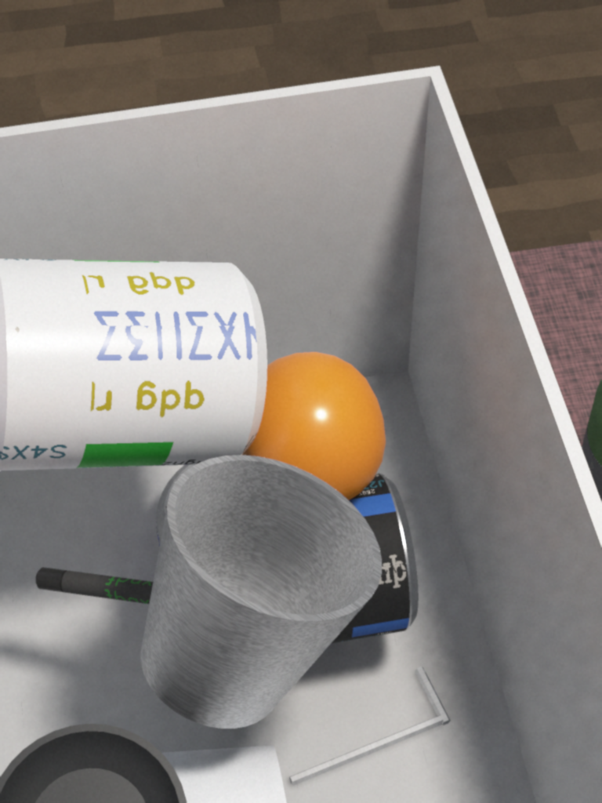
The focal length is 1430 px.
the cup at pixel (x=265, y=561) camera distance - 0.59 metres
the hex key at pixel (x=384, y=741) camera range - 0.68 metres
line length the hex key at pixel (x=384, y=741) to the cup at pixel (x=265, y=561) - 0.14 metres
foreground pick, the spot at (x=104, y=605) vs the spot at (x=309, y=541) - The spot at (x=309, y=541)
